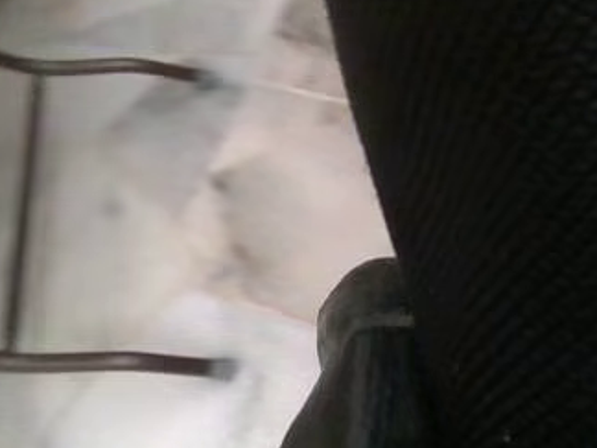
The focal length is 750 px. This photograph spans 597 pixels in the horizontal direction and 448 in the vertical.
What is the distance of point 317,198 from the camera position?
0.922 meters

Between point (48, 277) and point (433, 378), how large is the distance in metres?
0.993

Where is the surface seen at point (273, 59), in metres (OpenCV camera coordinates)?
(-0.032, -0.230, 1.060)

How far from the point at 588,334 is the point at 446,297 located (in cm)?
1.1

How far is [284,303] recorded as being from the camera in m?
0.872

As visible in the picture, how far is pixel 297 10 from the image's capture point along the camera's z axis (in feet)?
3.596

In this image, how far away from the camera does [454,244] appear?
56mm

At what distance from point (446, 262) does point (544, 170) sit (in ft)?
0.034

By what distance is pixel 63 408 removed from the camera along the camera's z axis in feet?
2.982

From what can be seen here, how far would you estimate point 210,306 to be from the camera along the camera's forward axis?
902mm

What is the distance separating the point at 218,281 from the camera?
914 millimetres

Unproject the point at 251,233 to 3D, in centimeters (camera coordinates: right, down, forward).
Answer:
(-5.5, 1.1, 93.1)

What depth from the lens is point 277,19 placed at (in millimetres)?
1101

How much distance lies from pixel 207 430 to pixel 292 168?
1.086 ft

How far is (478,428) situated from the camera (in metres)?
0.057

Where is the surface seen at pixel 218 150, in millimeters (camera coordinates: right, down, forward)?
(-102, -97, 1012)

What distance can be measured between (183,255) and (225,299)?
89mm
